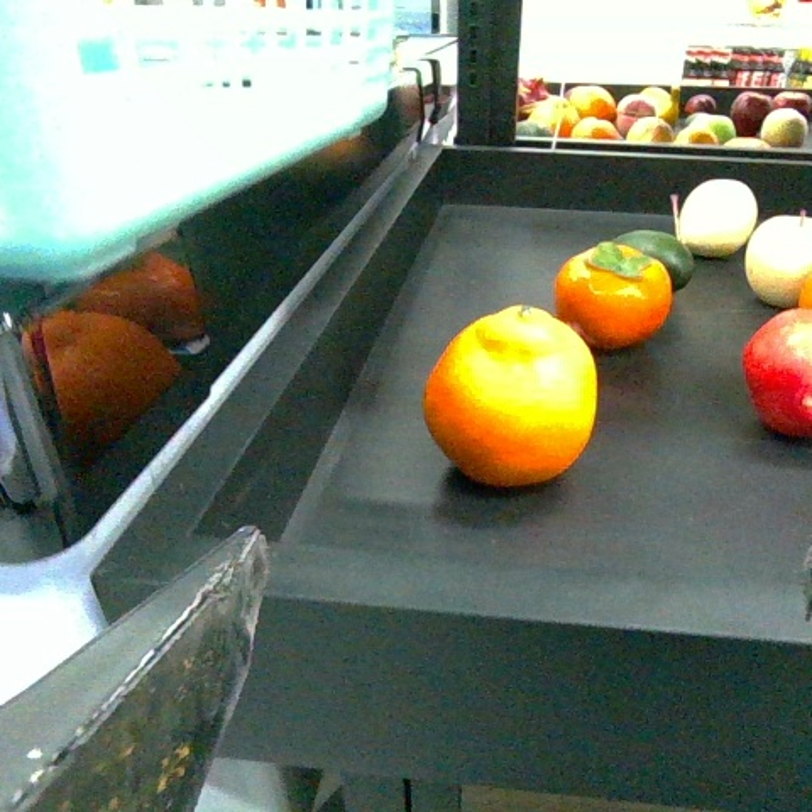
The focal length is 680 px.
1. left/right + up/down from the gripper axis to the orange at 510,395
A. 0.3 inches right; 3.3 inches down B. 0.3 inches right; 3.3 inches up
A
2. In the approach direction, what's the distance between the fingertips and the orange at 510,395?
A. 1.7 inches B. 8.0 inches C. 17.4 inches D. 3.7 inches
B
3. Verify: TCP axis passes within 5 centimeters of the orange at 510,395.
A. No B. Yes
A
